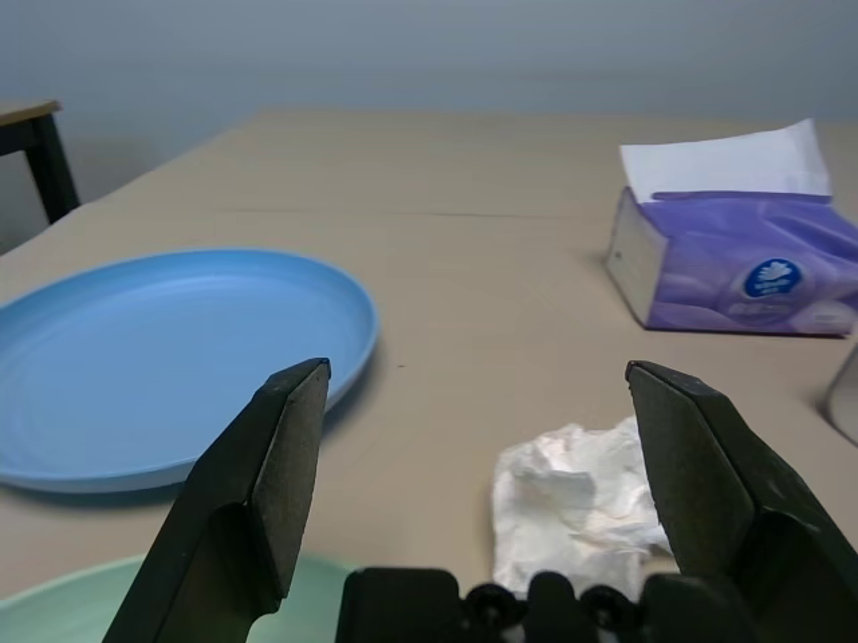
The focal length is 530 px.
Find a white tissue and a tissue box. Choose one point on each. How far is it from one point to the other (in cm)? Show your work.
White tissue: pixel (782, 160), depth ~ 30.4 cm
Tissue box: pixel (738, 261), depth ~ 27.4 cm
Gap in the image plane ~ 7.8 cm
Depth gap = 30.4 - 27.4 = 3.0 cm
Total distance = sqrt(gap in the image plane**2 + depth gap**2) = sqrt(7.8**2 + 3.0**2) = 8.4 cm
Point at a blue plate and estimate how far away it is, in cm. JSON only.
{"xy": [132, 361], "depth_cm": 25.3}
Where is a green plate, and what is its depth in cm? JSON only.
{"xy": [70, 610], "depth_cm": 14.4}
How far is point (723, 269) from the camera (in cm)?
27.5
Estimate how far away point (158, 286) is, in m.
0.31
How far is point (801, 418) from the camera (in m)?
0.23
